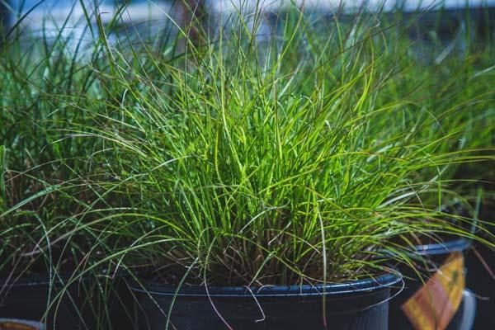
The actual length of the black pot edge at (x=275, y=289) is close to 24 cm.
The grass clump at (x=270, y=160) appears at a camera distance of 101 cm.
As far as I can tell, the black pot edge at (x=275, y=289) is 95 cm from the camera.
